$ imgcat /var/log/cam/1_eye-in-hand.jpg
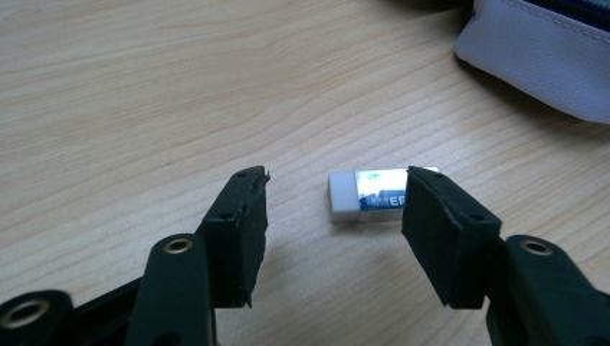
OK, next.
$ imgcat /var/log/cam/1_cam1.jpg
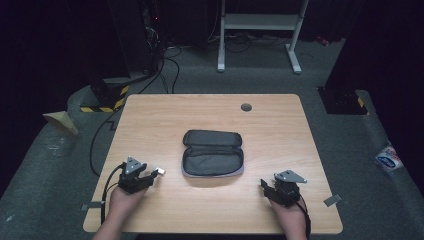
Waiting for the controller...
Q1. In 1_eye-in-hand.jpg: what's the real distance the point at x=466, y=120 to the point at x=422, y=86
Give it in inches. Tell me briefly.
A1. Roughly 1.1 inches.

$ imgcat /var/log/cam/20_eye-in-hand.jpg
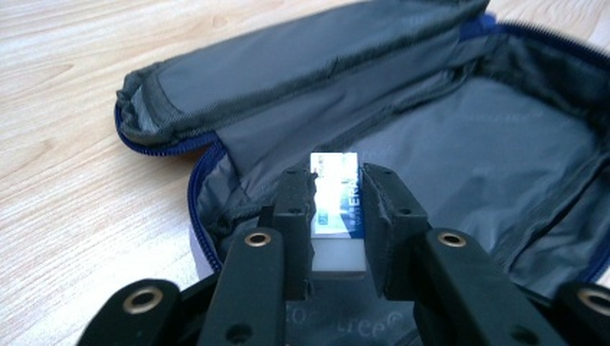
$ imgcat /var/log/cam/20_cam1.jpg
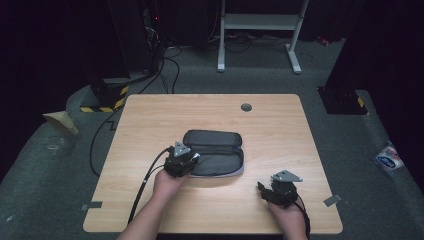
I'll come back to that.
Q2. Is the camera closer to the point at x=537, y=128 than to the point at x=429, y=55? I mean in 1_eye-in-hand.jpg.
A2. Yes

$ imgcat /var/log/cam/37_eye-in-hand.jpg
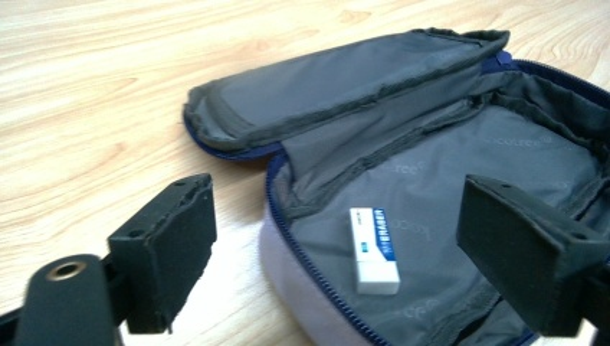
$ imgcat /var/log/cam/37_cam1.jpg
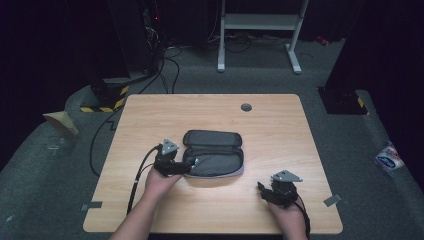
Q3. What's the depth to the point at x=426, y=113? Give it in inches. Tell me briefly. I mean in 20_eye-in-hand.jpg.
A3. About 7.2 inches.

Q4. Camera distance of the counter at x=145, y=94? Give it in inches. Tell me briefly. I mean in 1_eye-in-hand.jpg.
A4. Close to 6.4 inches.

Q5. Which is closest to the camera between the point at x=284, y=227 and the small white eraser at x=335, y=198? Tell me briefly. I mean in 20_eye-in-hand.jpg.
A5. The point at x=284, y=227, it seems.

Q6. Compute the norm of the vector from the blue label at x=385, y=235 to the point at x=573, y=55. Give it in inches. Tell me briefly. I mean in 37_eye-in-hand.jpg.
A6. The distance is about 11.8 inches.

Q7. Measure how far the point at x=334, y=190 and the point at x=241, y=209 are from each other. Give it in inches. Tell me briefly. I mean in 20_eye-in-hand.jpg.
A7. About 2.3 inches.

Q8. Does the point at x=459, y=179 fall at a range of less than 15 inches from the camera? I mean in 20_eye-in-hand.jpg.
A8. Yes

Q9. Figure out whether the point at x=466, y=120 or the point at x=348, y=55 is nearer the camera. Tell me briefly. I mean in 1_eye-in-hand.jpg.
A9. The point at x=466, y=120, I think.

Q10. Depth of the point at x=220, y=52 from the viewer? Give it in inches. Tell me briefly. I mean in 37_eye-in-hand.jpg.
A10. 10.3 inches.

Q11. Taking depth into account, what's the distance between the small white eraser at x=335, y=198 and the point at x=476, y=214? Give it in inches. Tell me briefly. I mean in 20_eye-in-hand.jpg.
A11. Just about 3.0 inches.

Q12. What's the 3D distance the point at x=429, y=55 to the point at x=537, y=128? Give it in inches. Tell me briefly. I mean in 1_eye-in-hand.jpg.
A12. roughly 2.7 inches

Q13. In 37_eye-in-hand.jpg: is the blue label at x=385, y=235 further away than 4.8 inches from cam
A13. Yes

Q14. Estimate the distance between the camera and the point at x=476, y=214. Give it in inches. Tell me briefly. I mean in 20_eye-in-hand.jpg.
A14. It's about 5.5 inches away.

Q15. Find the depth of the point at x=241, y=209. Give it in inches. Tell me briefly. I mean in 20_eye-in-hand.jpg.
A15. Its depth is about 5.8 inches.

